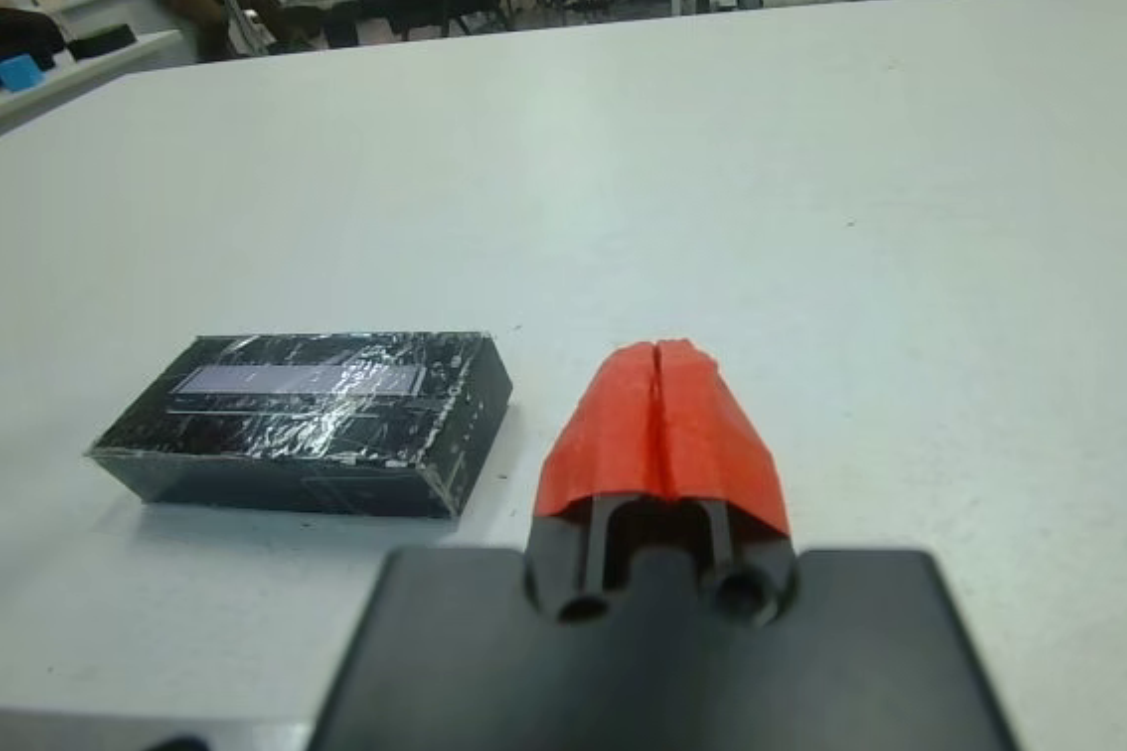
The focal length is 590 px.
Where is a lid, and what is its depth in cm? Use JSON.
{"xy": [297, 420], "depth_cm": 17.2}
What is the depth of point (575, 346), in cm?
21.8
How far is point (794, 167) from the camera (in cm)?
30.4
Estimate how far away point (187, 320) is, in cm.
26.7
